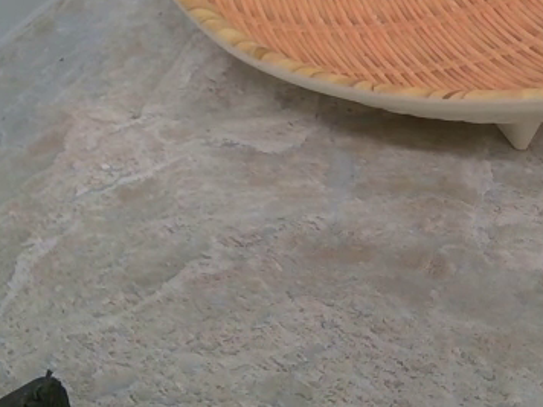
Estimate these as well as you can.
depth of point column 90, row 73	27.3 cm
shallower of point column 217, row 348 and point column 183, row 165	Point column 217, row 348
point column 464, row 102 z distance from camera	15.4 cm
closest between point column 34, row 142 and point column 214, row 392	Point column 214, row 392
